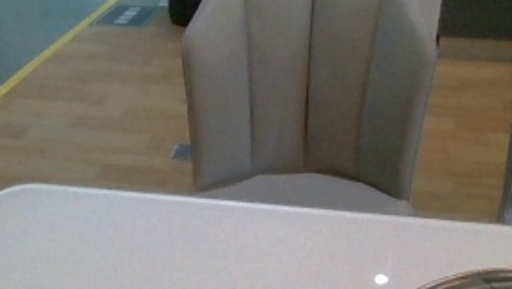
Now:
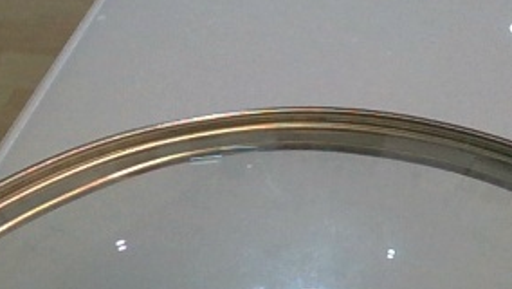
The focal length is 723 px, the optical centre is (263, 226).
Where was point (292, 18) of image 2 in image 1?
[106, 225]
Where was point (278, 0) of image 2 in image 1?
[98, 215]
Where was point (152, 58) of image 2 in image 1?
[8, 247]
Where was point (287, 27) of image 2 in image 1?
[102, 231]
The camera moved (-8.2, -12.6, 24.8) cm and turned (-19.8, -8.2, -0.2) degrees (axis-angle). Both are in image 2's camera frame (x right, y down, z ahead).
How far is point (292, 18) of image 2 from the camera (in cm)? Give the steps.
Match in image 1: (106, 225)
Lens distortion: small
With the camera's turn undone = (106, 225) rotated by (19.8, 8.2, 0.2) degrees = (207, -33)
Shift in x = 207 - 292 = -85 px
Pixels from centre = 207 - 263 = -56 px
Depth = (focal length * move right - pixels from centre * move ahead) / shift = (723 * (-8.2) - (-56) * 24.8) / (-85) = (-5928.6 - (-1388.8)) / (-85) = -4539.8 / (-85) = 53.4 cm
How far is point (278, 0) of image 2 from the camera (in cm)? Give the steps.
Match in image 1: (98, 215)
Lens distortion: small
With the camera's turn undone = (98, 215) rotated by (19.8, 8.2, 0.2) degrees = (198, -44)
Shift in x = 198 - 278 = -80 px
Pixels from centre = 198 - 263 = -65 px
Depth = (focal length * move right - pixels from centre * move ahead) / shift = (723 * (-8.2) - (-65) * 24.8) / (-80) = (-5928.6 - (-1612)) / (-80) = -4316.6 / (-80) = 54.0 cm
